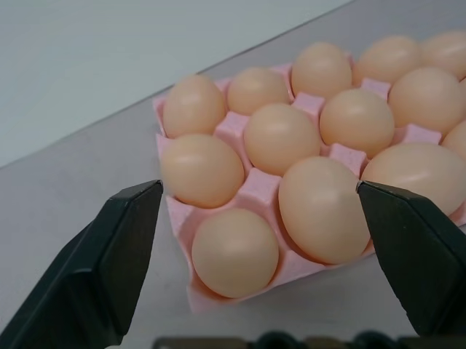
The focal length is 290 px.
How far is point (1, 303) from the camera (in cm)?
14.7
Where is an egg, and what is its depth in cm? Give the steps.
Position in the image: (321, 209)
Edges: (311, 158), (333, 264)
Size in pixels = √((333 - 311)² + (264 - 158)²) = 108 px
True size ≈ 5.0 cm
Distance from the camera = focal length × true size / size in pixels = 290 × 5.0 / 108 = 13.4 cm
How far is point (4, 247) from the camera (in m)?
0.165
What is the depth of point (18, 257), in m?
0.161
